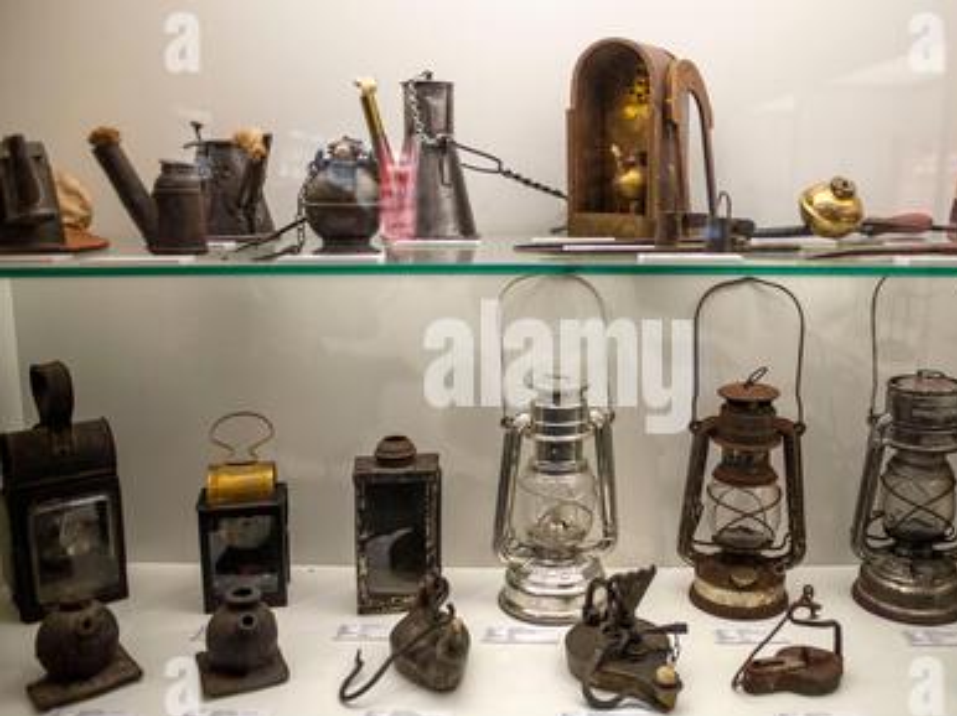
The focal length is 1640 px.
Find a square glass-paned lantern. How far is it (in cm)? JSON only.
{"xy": [244, 523], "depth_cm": 168.0}
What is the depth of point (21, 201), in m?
1.56
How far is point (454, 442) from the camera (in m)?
1.80
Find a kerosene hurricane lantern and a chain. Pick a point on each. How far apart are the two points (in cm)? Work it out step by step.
Kerosene hurricane lantern: pixel (918, 494), depth ~ 173.5 cm
Chain: pixel (462, 147), depth ~ 171.0 cm
Gap in the image plane ~ 60.4 cm
Depth gap = 173.5 - 171.0 = 2.5 cm
Distance = sqrt(gap in the image plane**2 + depth gap**2) = sqrt(60.4**2 + 2.5**2) = 60.5 cm
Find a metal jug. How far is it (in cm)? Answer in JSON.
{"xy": [437, 162], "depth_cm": 164.0}
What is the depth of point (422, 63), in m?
1.71
